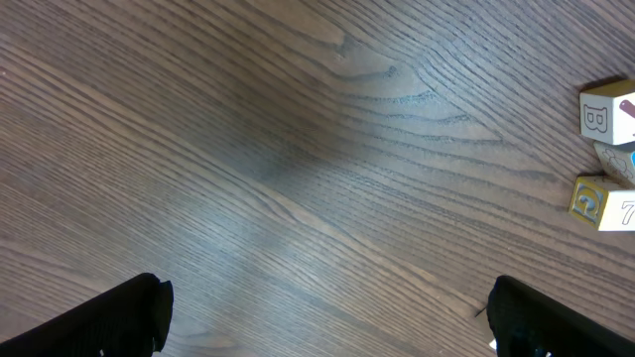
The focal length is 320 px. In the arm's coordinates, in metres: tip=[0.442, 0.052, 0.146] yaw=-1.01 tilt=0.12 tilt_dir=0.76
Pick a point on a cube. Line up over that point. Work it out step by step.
Cube: pixel (607, 102)
Where the gripper would land: (322, 156)
Error right in the image ≈ 0.171 m
Error up in the image ≈ 0.045 m
Image right, in the arm's axes = (cos(yaw), sin(yaw)) = (cos(-1.01), sin(-1.01)) = (0.532, -0.847)
Image up, in the arm's axes = (-sin(yaw), cos(yaw)) = (0.847, 0.532)
Move = error right × image right + error up × image up = 0.171 × (0.532, -0.847) + 0.045 × (0.847, 0.532) = (0.129, -0.121) m
Goal = tip + move = (0.442, 0.052) + (0.129, -0.121) = (0.571, -0.069) m
Length of the move = √(0.129² + (-0.121)²) = 0.177 m
Already lined up (within 0.02 m)? 0.177 ≥ 0.02, so no
